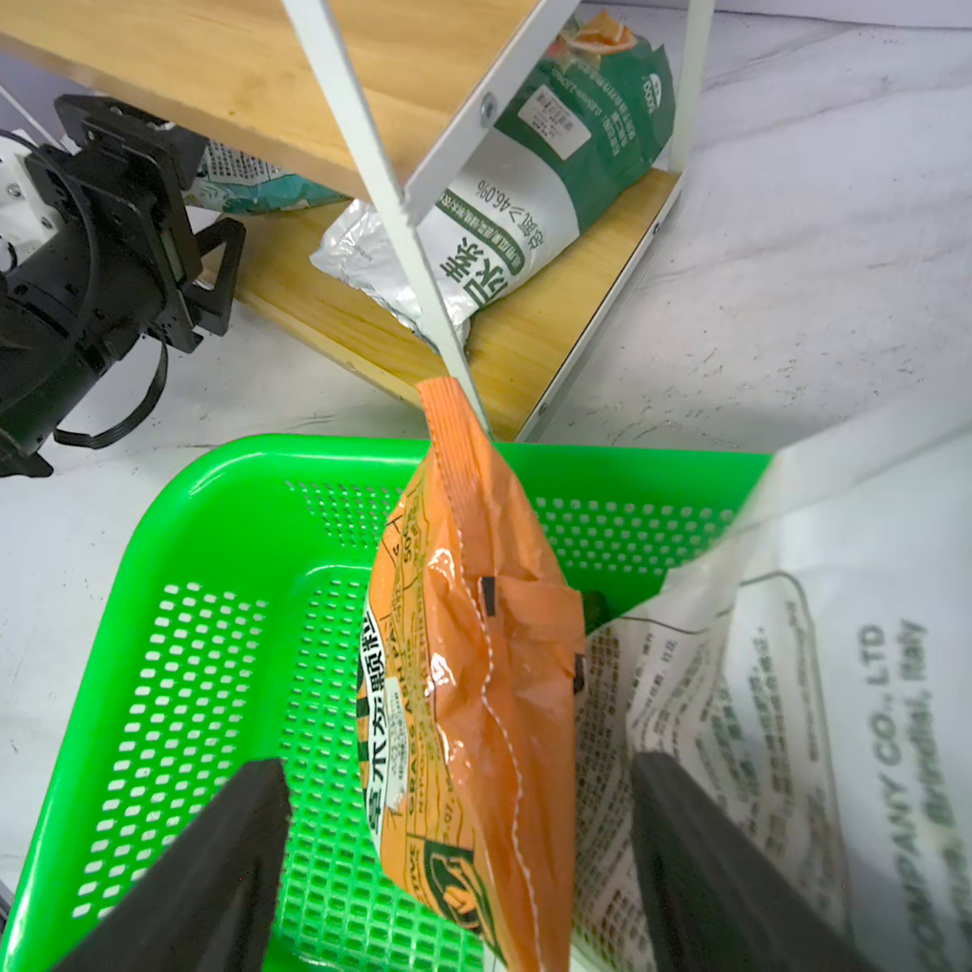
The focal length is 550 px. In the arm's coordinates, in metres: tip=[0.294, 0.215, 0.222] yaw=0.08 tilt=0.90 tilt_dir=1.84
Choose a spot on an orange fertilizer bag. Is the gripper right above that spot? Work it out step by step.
Orange fertilizer bag: pixel (474, 657)
Spot straight below the gripper: (491, 772)
Error right in the picture ≈ -0.004 m
Error up in the picture ≈ 0.025 m
Picture right, in the arm's axes = (cos(yaw), sin(yaw)) = (cos(0.08), sin(0.08)) = (0.997, 0.080)
Picture up, in the arm's axes = (-sin(yaw), cos(yaw)) = (-0.080, 0.997)
Move = error right × picture right + error up × picture up = -0.004 × (0.997, 0.080) + 0.025 × (-0.080, 0.997) = (-0.006, 0.025) m
New position = tip + move = (0.294, 0.215) + (-0.006, 0.025) = (0.288, 0.240) m
Length of the move = √((-0.006)² + 0.025²) = 0.026 m
Lined up (within 0.02 m)? 0.026 ≥ 0.02, so no
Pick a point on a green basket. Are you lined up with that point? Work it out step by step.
Green basket: pixel (204, 673)
Spot straight below the gripper: (491, 772)
Error right in the picture ≈ -0.167 m
Error up in the picture ≈ 0.033 m
Picture right, in the arm's axes = (cos(yaw), sin(yaw)) = (cos(0.08), sin(0.08)) = (0.997, 0.080)
Picture up, in the arm's axes = (-sin(yaw), cos(yaw)) = (-0.080, 0.997)
Move = error right × picture right + error up × picture up = -0.167 × (0.997, 0.080) + 0.033 × (-0.080, 0.997) = (-0.169, 0.020) m
New position = tip + move = (0.294, 0.215) + (-0.169, 0.020) = (0.125, 0.235) m
Length of the move = √((-0.169)² + 0.020²) = 0.170 m
Lined up (within 0.02 m)? 0.170 ≥ 0.02, so no
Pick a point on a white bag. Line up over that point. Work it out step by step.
White bag: pixel (943, 717)
Spot straight below the gripper: (491, 772)
Error right in the picture ≈ 0.064 m
Error up in the picture ≈ 0.010 m
Picture right, in the arm's axes = (cos(yaw), sin(yaw)) = (cos(0.08), sin(0.08)) = (0.997, 0.080)
Picture up, in the arm's axes = (-sin(yaw), cos(yaw)) = (-0.080, 0.997)
Move = error right × picture right + error up × picture up = 0.064 × (0.997, 0.080) + 0.010 × (-0.080, 0.997) = (0.063, 0.015) m
New position = tip + move = (0.294, 0.215) + (0.063, 0.015) = (0.357, 0.230) m
Length of the move = √(0.063² + 0.015²) = 0.065 m
Lined up before the move (within 0.02 m)? 0.065 ≥ 0.02, so no
